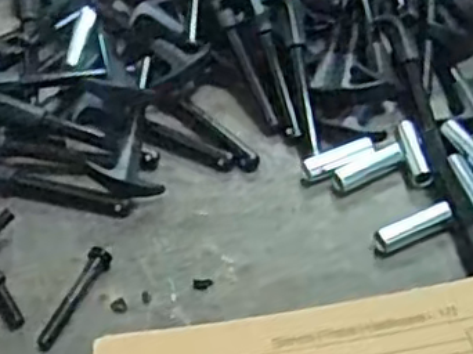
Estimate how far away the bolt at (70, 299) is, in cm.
53.6
